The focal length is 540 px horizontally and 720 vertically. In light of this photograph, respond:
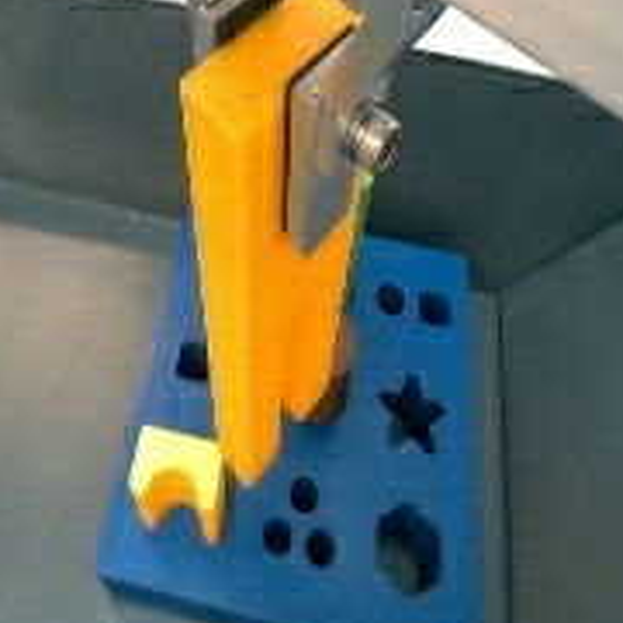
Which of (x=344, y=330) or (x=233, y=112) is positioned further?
(x=344, y=330)

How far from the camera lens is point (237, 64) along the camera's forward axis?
0.131 metres

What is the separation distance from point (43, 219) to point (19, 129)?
0.212ft

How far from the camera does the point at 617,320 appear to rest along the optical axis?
0.405 meters

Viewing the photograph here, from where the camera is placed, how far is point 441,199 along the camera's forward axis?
1.496 ft

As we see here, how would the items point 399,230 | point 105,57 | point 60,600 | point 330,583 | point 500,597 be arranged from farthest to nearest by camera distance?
point 399,230, point 105,57, point 500,597, point 60,600, point 330,583

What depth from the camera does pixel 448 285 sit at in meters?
0.432

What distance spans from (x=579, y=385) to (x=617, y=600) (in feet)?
0.364

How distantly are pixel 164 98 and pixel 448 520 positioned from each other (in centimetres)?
31.9

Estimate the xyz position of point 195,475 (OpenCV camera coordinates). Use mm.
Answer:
(-65, 68, 297)

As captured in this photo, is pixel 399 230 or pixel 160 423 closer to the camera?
pixel 160 423

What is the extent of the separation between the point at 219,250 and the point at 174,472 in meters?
0.180

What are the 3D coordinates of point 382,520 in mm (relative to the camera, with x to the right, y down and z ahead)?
(45, 102, 362)

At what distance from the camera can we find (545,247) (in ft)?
1.516

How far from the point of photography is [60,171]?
0.480 metres

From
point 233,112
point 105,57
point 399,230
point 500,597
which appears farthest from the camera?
point 399,230

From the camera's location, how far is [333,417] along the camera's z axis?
0.368m

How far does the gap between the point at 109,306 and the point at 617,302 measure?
39.5 cm

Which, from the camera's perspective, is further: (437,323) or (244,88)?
(437,323)

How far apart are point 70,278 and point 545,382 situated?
393 mm

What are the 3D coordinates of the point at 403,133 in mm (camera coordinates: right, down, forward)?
(71, -105, 429)

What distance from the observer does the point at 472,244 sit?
1.553 ft

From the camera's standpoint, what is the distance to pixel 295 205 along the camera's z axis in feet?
0.474
